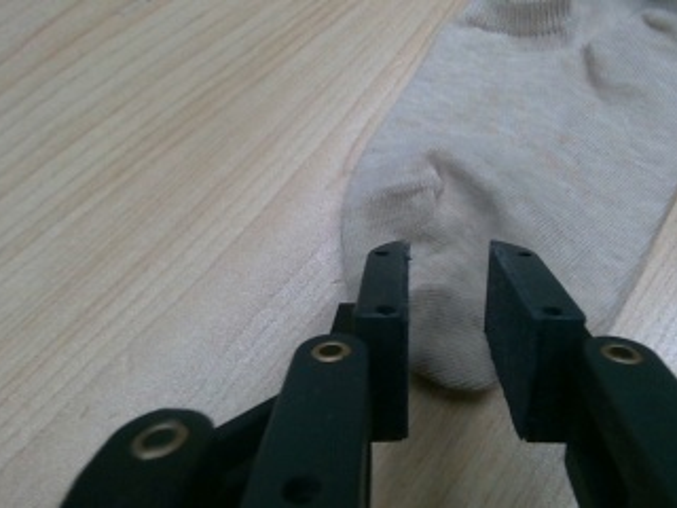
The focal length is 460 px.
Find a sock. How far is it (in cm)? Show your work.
Pixel: (534, 147)
Edge pixels: (398, 100), (658, 228)
Size in the image = √((658 − 398)² + (228 − 100)²) = 290 px
Actual size ≈ 8.4 cm
Distance = focal length × actual size / size in the image = 460 × 8.4 / 290 = 13.3 cm
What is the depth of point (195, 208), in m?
0.132
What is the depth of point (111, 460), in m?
0.052
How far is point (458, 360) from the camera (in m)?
0.096
